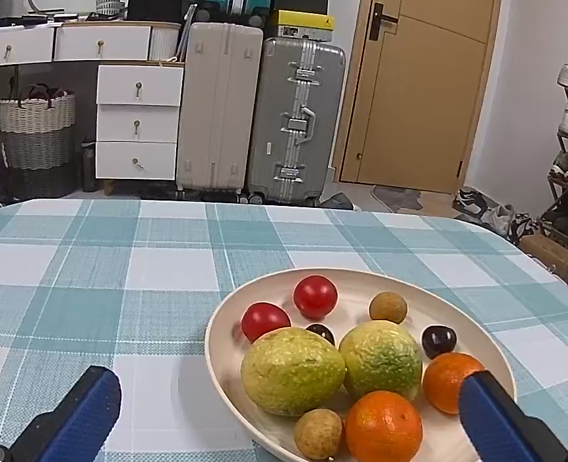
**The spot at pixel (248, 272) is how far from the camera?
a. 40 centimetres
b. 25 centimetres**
a.

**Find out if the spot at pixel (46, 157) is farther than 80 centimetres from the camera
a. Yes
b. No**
a.

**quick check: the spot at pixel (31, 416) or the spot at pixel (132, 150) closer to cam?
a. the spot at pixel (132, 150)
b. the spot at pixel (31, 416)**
b.

